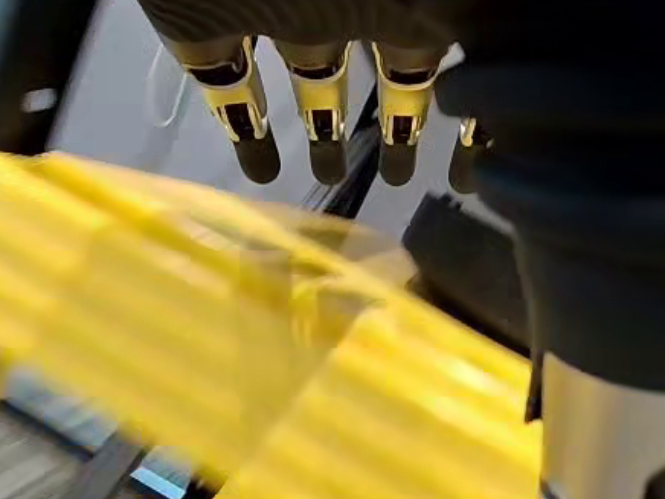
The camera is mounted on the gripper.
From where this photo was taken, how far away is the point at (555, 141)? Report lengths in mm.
51 millimetres
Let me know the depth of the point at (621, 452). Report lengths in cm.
5.5 centimetres
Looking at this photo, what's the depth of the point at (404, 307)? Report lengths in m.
0.128 metres
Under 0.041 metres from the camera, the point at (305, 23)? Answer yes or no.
no
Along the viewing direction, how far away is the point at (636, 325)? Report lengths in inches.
2.0 inches
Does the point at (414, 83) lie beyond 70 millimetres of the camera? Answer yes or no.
yes
